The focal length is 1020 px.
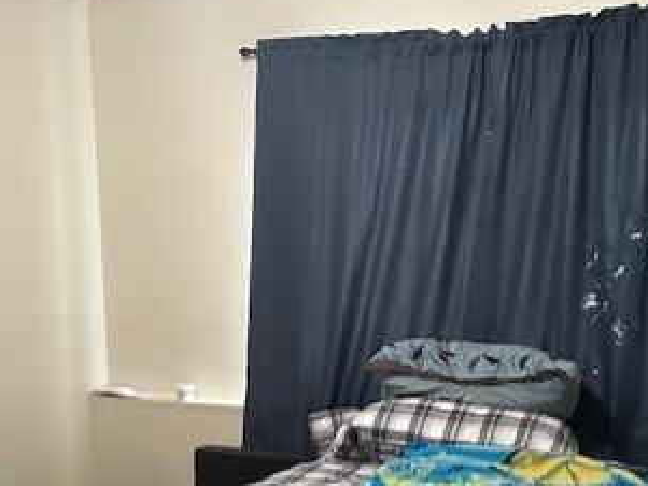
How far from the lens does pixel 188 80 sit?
12.6 feet

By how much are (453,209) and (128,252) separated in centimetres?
141

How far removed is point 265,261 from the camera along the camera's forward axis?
141 inches

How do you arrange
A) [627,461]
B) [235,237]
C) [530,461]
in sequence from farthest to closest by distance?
[235,237]
[627,461]
[530,461]

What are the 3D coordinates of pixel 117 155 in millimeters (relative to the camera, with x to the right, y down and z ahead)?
(-797, -331, 4013)

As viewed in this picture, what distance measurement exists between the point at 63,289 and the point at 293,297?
3.23 ft

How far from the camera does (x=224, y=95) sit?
3.77 m

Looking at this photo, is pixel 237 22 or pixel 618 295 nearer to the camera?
pixel 618 295

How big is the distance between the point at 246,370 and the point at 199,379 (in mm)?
277

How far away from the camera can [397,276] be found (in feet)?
11.0

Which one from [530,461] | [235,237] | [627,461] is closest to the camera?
[530,461]

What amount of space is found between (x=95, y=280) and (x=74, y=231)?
22cm

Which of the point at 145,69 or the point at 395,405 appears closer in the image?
the point at 395,405

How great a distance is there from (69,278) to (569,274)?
1.97 meters

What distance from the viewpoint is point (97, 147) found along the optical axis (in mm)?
4059

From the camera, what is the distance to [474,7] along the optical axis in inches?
131

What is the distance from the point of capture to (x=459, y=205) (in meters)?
3.24

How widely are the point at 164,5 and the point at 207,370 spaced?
1.37m

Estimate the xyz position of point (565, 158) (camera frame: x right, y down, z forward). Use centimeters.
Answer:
(72, -25, 307)

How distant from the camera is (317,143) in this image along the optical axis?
3509 mm

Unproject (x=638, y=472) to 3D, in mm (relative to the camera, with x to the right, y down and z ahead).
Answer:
(852, 619, 2675)

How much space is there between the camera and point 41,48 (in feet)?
12.8

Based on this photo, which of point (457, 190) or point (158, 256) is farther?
point (158, 256)
